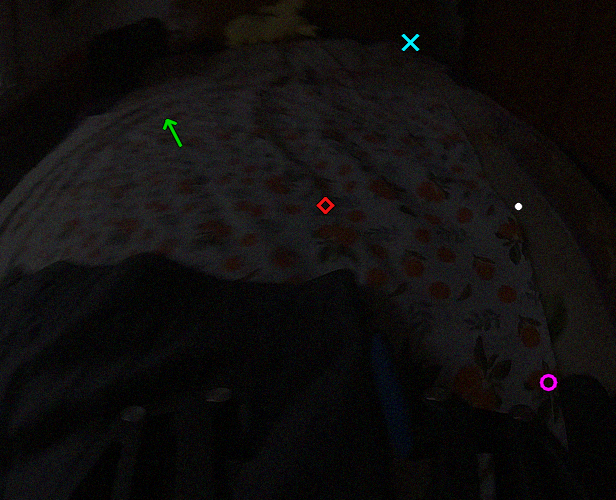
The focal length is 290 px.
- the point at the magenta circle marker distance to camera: 160 millimetres
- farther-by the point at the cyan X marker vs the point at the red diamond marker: 874 millimetres
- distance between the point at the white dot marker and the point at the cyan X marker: 1448 millimetres
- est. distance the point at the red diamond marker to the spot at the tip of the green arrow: 534 millimetres
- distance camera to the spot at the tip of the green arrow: 615 millimetres
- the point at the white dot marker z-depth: 291 millimetres
